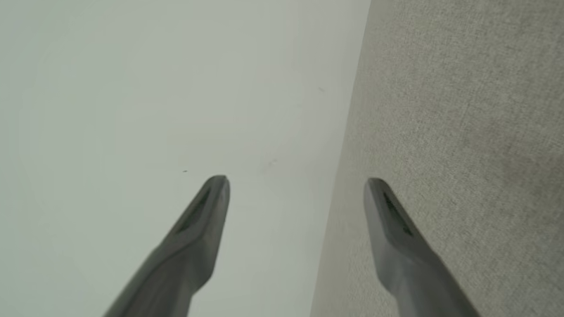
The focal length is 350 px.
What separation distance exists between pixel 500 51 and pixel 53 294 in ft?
3.095

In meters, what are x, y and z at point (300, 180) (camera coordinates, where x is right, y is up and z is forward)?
(0.036, -0.043, 0.676)

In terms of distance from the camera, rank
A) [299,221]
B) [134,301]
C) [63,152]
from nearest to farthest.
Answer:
[134,301]
[63,152]
[299,221]

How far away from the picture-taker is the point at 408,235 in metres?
0.084

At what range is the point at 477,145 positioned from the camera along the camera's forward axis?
0.504 ft

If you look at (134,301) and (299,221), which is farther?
(299,221)

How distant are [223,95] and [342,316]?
38.6 cm

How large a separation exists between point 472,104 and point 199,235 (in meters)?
0.140

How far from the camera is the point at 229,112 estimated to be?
1.966 feet

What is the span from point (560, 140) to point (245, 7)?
486 mm

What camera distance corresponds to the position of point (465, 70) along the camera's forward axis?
16.3cm

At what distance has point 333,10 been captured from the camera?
52.3 centimetres

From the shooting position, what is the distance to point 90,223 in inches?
27.45

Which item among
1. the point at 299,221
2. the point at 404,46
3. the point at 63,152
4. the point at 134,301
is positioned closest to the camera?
the point at 134,301

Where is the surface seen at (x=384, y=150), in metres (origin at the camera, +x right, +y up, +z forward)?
(0.079, 0.006, 0.263)

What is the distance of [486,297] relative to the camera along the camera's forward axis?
0.479 feet

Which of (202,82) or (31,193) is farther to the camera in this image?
(31,193)

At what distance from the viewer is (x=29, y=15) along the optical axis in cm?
50.5

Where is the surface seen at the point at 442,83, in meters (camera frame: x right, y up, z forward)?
(0.088, 0.041, 0.183)

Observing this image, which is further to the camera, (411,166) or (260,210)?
(260,210)

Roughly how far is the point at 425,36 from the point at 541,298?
153mm

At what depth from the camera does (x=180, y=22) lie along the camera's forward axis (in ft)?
1.711

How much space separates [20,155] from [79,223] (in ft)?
0.542
